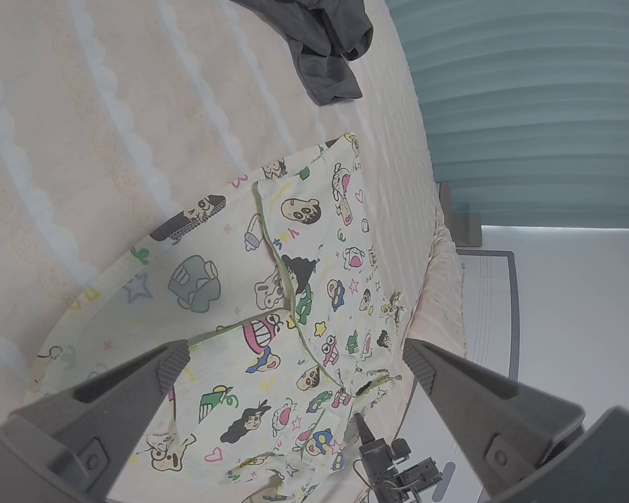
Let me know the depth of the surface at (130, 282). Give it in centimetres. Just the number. 12.9
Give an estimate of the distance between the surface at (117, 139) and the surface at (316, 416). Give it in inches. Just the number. 16.7
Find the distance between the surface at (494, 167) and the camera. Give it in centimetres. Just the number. 120.5
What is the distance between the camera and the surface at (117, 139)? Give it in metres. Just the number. 0.112
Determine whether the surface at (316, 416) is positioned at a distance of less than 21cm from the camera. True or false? False.
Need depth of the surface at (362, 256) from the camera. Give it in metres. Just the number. 0.387
